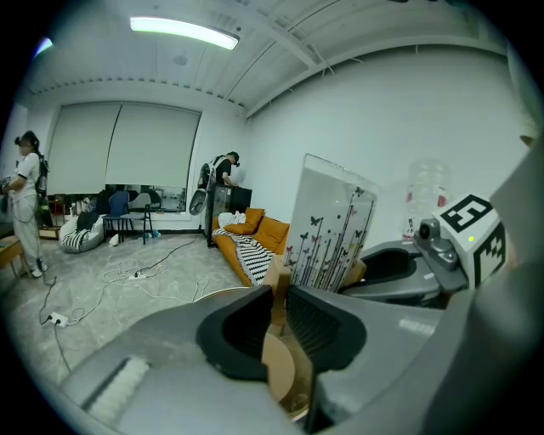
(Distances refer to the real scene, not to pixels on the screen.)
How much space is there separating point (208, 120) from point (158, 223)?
2.185m

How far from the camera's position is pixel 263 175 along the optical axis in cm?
192.8

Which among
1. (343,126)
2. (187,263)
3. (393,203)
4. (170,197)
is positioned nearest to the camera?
(393,203)

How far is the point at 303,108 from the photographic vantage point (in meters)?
1.306

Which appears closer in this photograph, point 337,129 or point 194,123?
point 337,129

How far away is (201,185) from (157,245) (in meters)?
1.187

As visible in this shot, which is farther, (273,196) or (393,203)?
(273,196)

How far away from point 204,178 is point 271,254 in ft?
5.290

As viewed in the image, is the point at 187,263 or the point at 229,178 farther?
the point at 229,178

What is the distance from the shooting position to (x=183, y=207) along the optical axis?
7.445 feet

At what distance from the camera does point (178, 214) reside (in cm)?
213.3

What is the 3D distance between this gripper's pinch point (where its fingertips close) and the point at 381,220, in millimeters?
1016

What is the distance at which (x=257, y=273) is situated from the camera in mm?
912

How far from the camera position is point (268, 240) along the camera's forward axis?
139.3 cm

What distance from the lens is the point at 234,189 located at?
1985 millimetres

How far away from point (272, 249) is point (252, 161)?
1.717 metres

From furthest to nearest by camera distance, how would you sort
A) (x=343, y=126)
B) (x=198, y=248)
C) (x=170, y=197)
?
(x=170, y=197) > (x=198, y=248) > (x=343, y=126)

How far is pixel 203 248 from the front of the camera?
182.0 cm

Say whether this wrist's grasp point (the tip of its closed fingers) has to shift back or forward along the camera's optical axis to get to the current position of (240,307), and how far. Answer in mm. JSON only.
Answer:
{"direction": "back", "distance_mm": 33}

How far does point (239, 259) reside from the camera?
42.68 inches

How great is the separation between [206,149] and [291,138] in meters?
1.697

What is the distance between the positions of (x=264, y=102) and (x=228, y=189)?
1.663 meters

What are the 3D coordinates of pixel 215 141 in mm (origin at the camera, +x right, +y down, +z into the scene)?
(-1168, -1543, 2168)

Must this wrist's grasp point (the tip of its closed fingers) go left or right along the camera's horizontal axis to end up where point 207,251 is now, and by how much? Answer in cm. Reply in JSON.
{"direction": "left", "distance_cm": 101.9}

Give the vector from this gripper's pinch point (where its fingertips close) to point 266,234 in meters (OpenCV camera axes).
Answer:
(-0.103, 0.113, 1.348)

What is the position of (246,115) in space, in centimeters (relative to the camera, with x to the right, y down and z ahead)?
(-62.4, -227.5, 230.0)

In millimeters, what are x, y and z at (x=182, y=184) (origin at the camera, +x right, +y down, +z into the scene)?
(-1812, -684, 2155)
